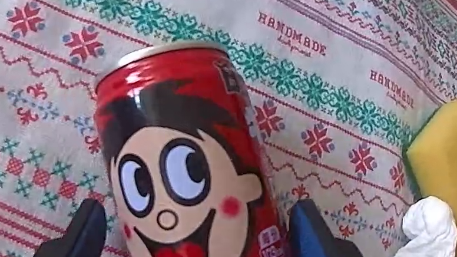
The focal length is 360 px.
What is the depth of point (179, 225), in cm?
8.9
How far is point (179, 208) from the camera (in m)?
0.09
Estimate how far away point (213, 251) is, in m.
0.09
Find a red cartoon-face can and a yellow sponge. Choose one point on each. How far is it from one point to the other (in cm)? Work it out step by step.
Red cartoon-face can: at (197, 211), depth ≈ 8.9 cm
Yellow sponge: at (452, 163), depth ≈ 15.4 cm
Difference in the image plane ≈ 13.4 cm
Depth difference = 15.4 - 8.9 = 6.5 cm
Straight-line distance = √(difference in the image plane² + depth difference²) = √(13.4² + 6.5²) = 14.9 cm
